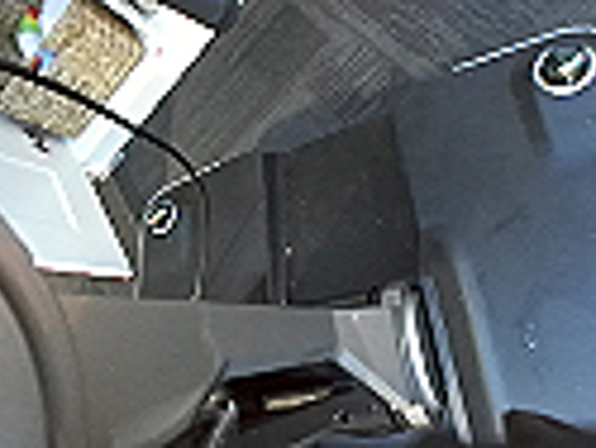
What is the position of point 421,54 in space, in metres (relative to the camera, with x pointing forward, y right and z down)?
(0.763, 0.228, -0.311)

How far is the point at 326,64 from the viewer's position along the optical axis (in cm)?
82.5

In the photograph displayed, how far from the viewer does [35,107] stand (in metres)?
0.79

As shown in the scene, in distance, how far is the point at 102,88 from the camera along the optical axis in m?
0.83

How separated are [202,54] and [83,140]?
1.082 ft

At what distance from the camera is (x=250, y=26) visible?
3.036 ft

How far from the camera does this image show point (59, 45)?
2.514 feet

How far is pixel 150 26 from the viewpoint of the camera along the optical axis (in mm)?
823

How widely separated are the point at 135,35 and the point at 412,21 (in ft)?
1.75

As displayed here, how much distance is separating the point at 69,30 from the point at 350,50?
1.709 feet

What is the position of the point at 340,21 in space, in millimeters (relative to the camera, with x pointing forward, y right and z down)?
(829, 86, -403)

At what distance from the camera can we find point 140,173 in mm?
937

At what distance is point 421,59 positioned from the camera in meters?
0.76

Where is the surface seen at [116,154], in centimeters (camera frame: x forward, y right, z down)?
(93.1, -40.2, -15.4)

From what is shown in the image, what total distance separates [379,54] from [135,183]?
23.08 inches

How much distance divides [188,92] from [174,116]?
0.07 metres

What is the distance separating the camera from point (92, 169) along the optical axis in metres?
0.92

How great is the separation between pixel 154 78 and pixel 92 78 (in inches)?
4.78
